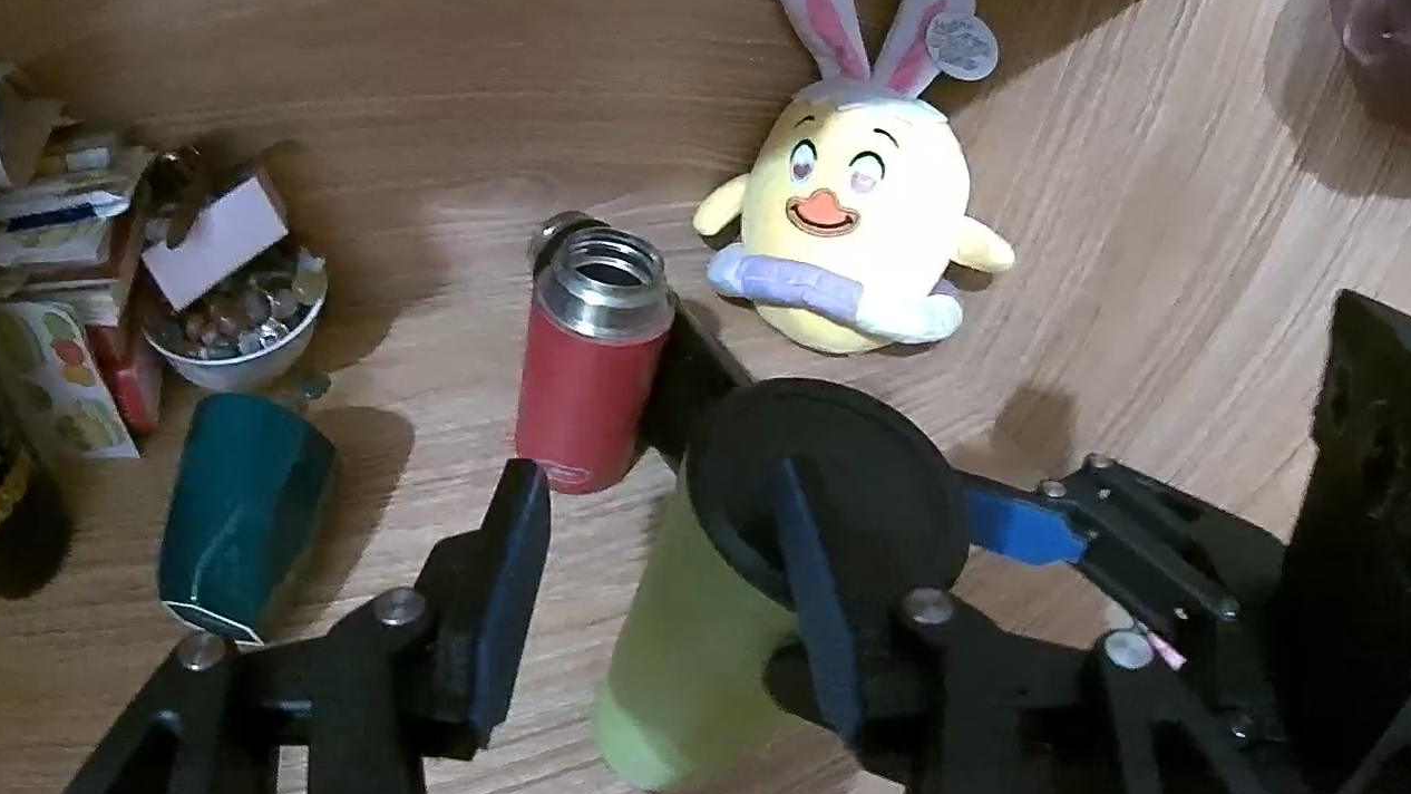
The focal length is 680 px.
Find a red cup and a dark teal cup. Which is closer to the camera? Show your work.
Red cup: pixel (600, 311), depth ≈ 27.2 cm
Dark teal cup: pixel (253, 477), depth ≈ 22.3 cm
Compare the depths: 22.3 < 27.2
Answer: dark teal cup
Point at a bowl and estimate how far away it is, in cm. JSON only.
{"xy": [272, 361], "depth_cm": 29.8}
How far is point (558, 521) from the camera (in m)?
0.32
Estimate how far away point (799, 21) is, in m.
0.42
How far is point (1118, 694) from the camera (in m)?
0.06
